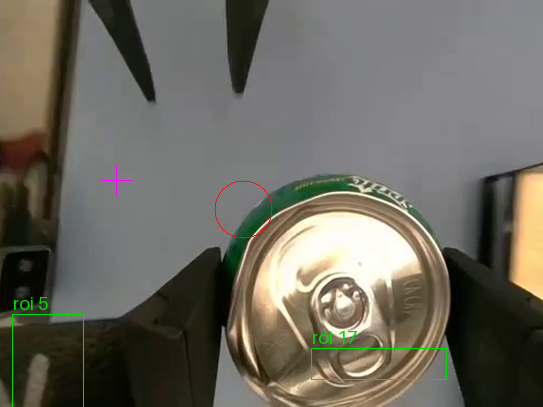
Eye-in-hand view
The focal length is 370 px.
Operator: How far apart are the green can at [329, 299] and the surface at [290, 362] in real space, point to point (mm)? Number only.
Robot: 17
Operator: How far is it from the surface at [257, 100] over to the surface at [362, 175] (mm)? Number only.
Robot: 98
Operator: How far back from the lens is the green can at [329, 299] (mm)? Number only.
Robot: 82
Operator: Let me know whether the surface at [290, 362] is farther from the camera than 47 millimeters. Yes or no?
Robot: Yes
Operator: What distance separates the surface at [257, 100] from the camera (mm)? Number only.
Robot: 281
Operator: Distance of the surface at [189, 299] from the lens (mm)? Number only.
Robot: 73
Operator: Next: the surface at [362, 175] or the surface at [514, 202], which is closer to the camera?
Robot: surface at [514, 202]
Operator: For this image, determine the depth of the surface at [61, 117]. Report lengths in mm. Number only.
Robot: 292
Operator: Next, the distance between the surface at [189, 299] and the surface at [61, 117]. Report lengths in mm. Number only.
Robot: 275
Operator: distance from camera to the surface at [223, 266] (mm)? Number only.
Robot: 94
